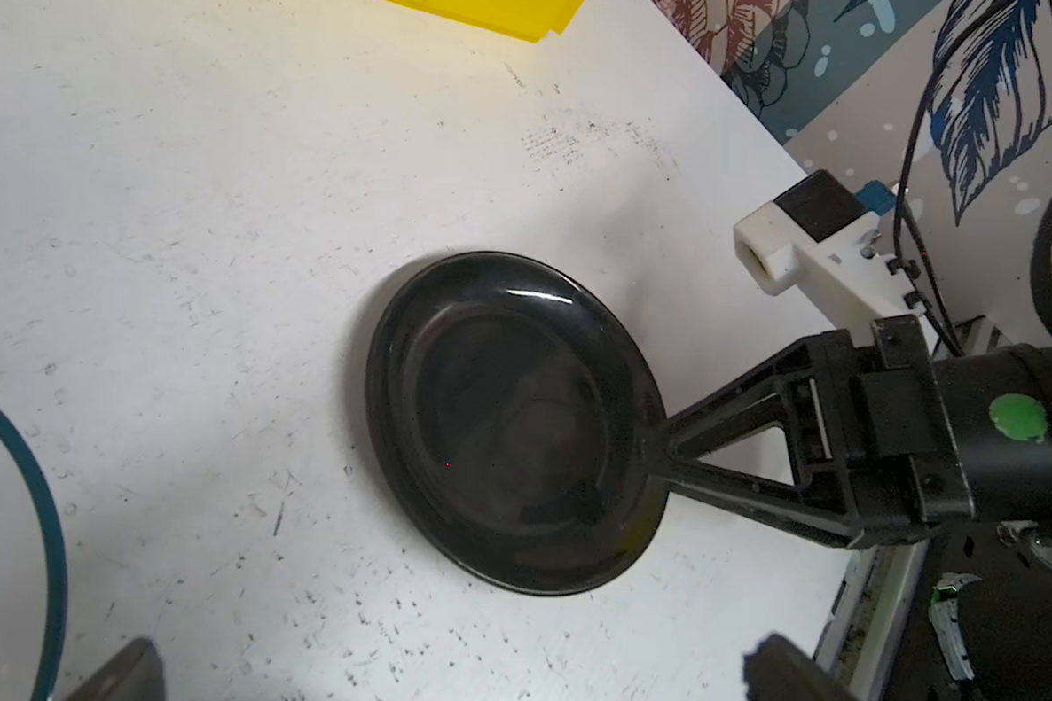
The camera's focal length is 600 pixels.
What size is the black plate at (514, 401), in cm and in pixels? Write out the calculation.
Physical span ~ 15.1 cm
Edge pixels: (407, 283), (630, 564)
Span in the image = sqrt((630 - 407)**2 + (564 - 283)**2) = 359 px
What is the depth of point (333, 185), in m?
0.301
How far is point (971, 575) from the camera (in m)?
0.333
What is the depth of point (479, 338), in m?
0.293
